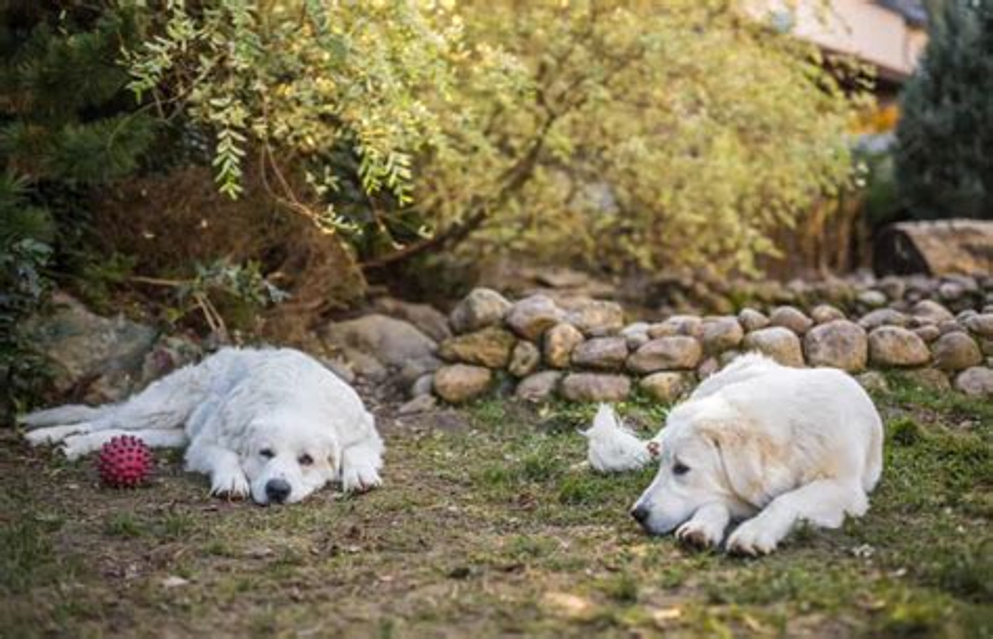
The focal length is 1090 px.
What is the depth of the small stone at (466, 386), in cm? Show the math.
Opposite edges: (432, 380), (491, 380)
Actual span ≈ 39.3 cm
Span in the image = 491 − 432 = 59 px
Distance = focal length × actual span / span in the image = 1090 × 39.3 / 59 = 726.1 cm
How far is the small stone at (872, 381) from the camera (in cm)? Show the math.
Opposite edges: (859, 381), (887, 381)
Actual span ≈ 17.3 cm
Span in the image = 887 − 859 = 28 px
Distance = focal length × actual span / span in the image = 1090 × 17.3 / 28 = 673.5 cm
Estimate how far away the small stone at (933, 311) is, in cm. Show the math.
Opposite edges: (913, 305), (954, 318)
Actual span ≈ 29.4 cm
Span in the image = √((954 − 913)² + (318 − 305)²) = 43 px
Distance = focal length × actual span / span in the image = 1090 × 29.4 / 43 = 745.3 cm
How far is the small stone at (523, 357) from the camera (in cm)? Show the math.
Opposite edges: (530, 341), (517, 378)
Actual span ≈ 25.5 cm
Span in the image = √((530 − 517)² + (378 − 341)²) = 39 px
Distance = focal length × actual span / span in the image = 1090 × 25.5 / 39 = 712.7 cm
